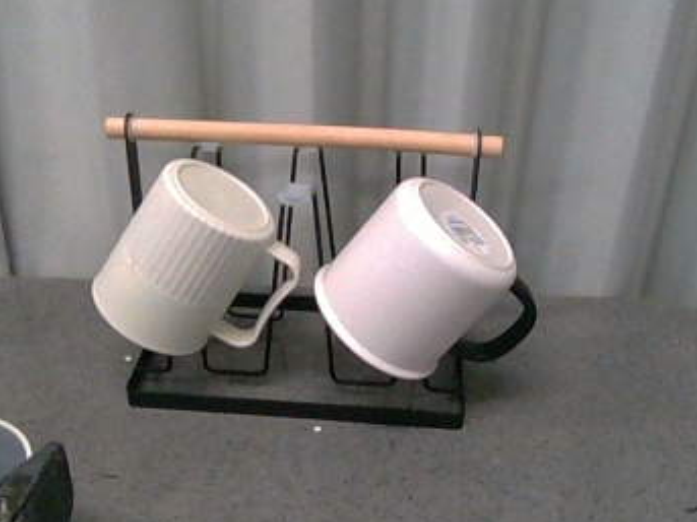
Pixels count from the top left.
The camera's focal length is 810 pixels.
- How far left or right of the fingertips is the small white cup near (423, 271)?
[a] right by 47 mm
[b] left by 47 mm
- a
- How much further along its pointing direction must the tool tip go to reach the level of the small white cup near (423, 271)?
[a] 313 mm
[b] 217 mm
- a
